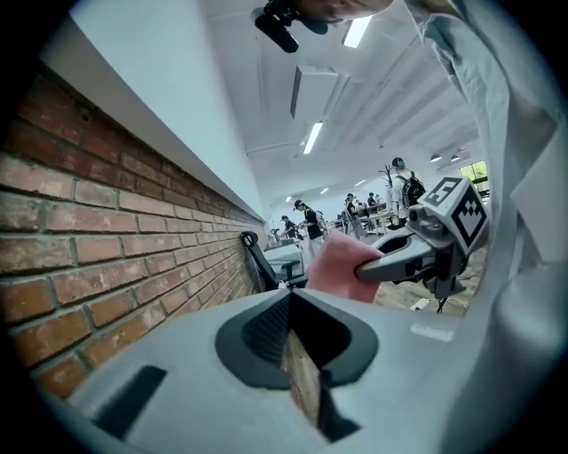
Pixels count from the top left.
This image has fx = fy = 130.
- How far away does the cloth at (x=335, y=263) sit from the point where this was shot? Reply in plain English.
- The camera sees the cloth at (x=335, y=263) at a depth of 0.6 feet.
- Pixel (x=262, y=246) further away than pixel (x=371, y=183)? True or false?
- False.
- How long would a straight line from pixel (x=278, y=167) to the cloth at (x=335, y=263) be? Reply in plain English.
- The 3D distance between pixel (x=278, y=167) and the cloth at (x=335, y=263) comes to 13.6 feet.
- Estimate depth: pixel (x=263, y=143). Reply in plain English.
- Measured from the camera, pixel (x=263, y=143) is 9.0 feet away.
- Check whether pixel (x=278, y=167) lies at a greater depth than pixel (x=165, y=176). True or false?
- True.
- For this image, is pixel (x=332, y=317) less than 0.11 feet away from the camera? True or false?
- False.
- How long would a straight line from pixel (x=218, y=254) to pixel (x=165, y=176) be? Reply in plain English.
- The segment joining pixel (x=218, y=254) and pixel (x=165, y=176) has a length of 1.6 feet.
